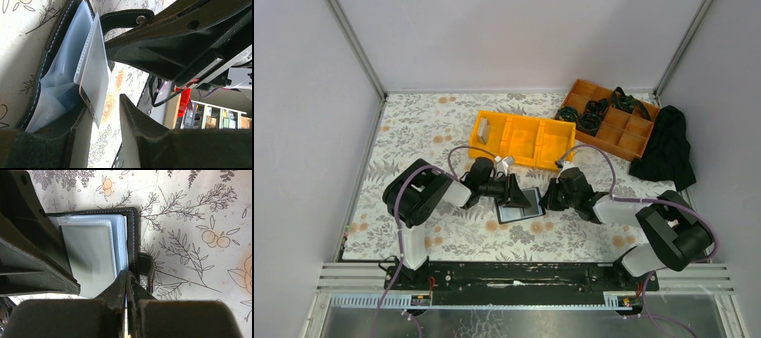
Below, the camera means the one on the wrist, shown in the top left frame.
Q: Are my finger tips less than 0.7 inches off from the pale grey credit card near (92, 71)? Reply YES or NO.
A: NO.
